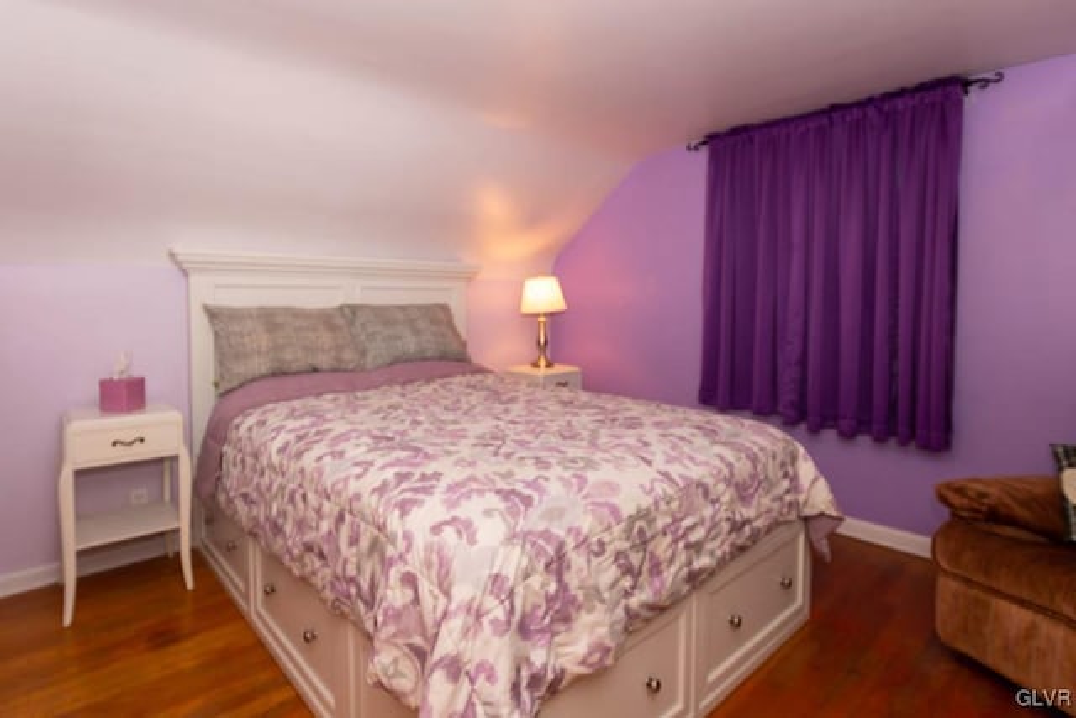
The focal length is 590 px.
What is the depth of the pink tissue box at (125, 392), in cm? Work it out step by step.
Edges: (98, 394), (145, 394)
Actual size ≈ 18.6 cm
Size in pixels = 145 − 98 = 47 px
Depth = focal length × actual size ÷ size in pixels = 590 × 18.6 ÷ 47 = 233.5 cm
